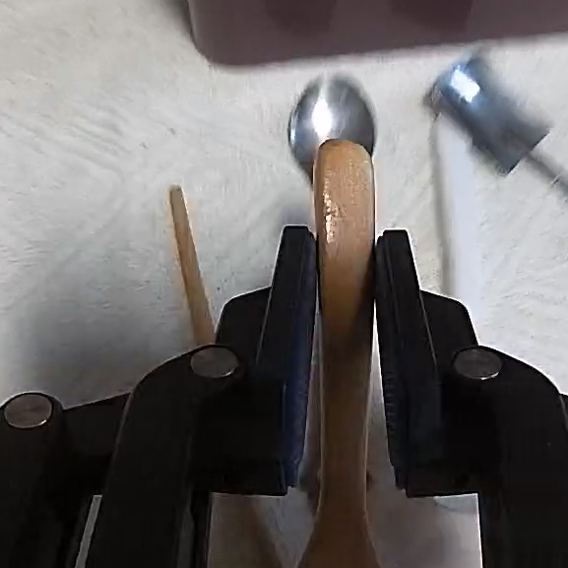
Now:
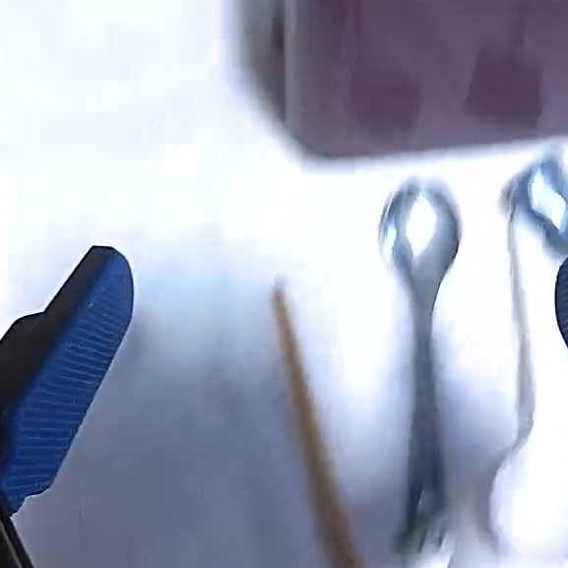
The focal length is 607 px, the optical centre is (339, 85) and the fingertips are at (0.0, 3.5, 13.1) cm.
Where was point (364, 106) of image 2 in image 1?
[270, 6]
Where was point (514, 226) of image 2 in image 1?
[438, 130]
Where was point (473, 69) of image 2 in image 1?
out of view
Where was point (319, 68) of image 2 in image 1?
out of view
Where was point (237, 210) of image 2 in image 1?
[137, 119]
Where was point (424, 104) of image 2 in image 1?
[339, 5]
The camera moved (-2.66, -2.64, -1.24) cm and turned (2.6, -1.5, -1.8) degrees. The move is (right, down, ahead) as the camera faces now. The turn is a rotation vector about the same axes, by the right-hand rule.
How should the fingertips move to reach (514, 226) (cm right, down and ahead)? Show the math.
Match in image 1: (438, 130)
Lens distortion: too large to triangulate
Depth by eye ≈ 21.6 cm
Right of the camera ≈ 6.5 cm
Down from the camera ≈ 5.3 cm
Offset = (right, down, depth) - fingertips = (6.5, 5.3, 21.6) - (0.0, 3.5, 13.1) = (6.5, 1.8, 8.5) cm
Between the fingers? no
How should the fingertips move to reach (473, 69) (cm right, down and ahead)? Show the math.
Match in image 1: out of view, so can't triangulate
Depth by eye ≈ 19.1 cm
Right of the camera = (x - centre x) * depth / focal length = (473 - 339) * 19.1 / 607 = 4.2 cm
Down from the camera = (y - centre y) * depth / focal length = (69 - 85) * 19.1 / 607 = -0.5 cm
Offset = (right, down, depth) - fingertips = (4.2, -0.5, 19.1) - (0.0, 3.5, 13.1) = (4.2, -4.0, 6.0) cm
Between the fingers? no
